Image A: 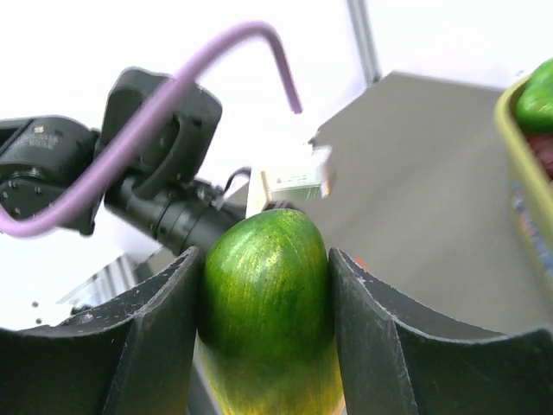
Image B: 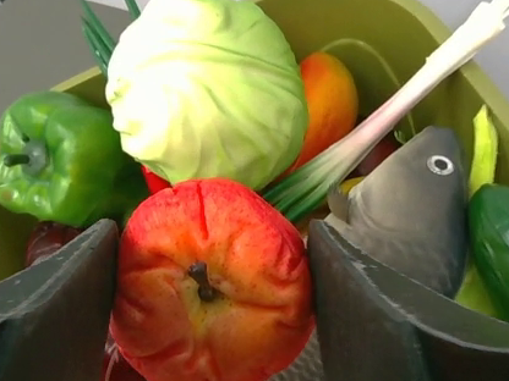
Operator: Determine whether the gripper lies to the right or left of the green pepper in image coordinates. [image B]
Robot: Right.
